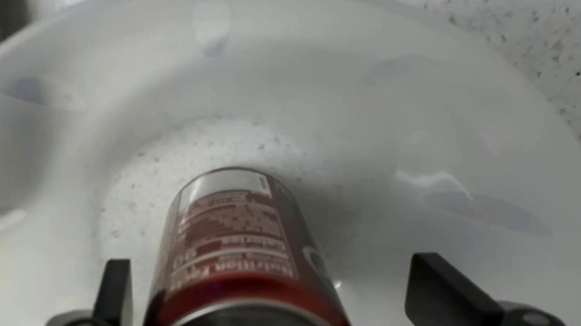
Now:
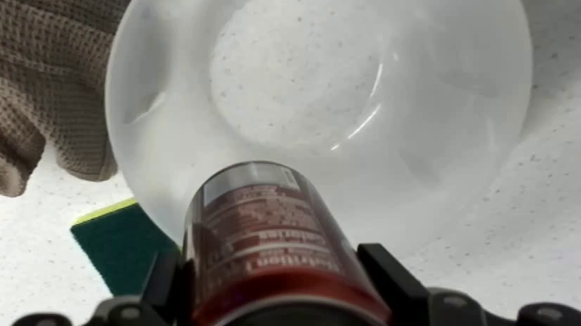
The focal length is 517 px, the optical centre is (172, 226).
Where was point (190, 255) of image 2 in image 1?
moved
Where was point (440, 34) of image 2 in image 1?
hidden
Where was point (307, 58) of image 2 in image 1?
hidden
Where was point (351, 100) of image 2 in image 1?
hidden
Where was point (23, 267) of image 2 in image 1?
out of view
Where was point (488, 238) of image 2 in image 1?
out of view
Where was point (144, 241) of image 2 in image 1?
out of view
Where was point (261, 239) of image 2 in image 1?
moved
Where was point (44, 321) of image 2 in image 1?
on the gripper
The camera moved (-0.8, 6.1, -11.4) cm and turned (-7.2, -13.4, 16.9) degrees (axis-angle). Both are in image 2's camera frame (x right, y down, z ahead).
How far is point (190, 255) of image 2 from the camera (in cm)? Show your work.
Same point in image 1: it moved, so can't triangulate
Depth ≈ 15.6 cm
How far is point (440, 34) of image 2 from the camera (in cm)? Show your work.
Same point in image 1: hidden, so can't triangulate
Depth ≈ 29.2 cm
